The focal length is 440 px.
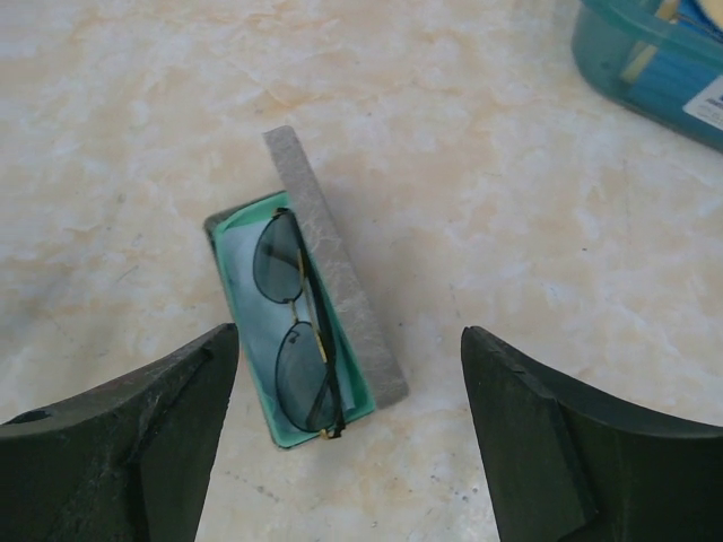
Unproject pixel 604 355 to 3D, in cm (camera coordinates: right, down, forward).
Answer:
(15.4, 5.1, 27.8)

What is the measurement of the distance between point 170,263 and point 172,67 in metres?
0.174

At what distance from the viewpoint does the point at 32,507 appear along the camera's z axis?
56 millimetres

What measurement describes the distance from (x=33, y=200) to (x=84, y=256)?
6.7cm

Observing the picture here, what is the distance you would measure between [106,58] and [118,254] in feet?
0.598

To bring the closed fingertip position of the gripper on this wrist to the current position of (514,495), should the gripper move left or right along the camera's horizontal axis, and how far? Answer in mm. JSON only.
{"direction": "right", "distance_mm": 39}

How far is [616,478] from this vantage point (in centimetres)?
6.2

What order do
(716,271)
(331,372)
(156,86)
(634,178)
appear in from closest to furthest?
(331,372), (716,271), (634,178), (156,86)

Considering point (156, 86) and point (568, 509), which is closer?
point (568, 509)

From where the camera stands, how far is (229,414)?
0.276 meters

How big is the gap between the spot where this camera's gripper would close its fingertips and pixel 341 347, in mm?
117

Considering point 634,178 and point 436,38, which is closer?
point 634,178

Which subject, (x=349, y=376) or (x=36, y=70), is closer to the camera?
(x=349, y=376)

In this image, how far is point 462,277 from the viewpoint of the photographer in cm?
29.8

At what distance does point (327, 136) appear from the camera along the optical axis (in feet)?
1.103

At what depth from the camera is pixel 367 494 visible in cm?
25.9

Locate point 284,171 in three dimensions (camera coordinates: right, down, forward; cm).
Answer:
(-4.1, -5.4, 23.2)

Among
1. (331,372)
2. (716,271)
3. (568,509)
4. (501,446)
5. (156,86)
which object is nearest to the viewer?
(568,509)

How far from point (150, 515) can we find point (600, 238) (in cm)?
30.7

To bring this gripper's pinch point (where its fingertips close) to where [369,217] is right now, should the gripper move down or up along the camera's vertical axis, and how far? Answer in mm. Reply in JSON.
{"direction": "up", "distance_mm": 61}

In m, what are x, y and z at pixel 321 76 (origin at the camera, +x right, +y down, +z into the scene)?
(-0.032, -0.159, 0.354)

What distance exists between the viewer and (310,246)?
218 millimetres

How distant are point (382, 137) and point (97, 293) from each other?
0.232 meters

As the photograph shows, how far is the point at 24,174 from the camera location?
336 millimetres

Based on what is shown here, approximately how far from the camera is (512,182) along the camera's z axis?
0.318m

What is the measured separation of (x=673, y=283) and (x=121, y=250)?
14.95 inches

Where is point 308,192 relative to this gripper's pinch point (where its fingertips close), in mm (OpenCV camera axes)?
(-23, -62, 78)
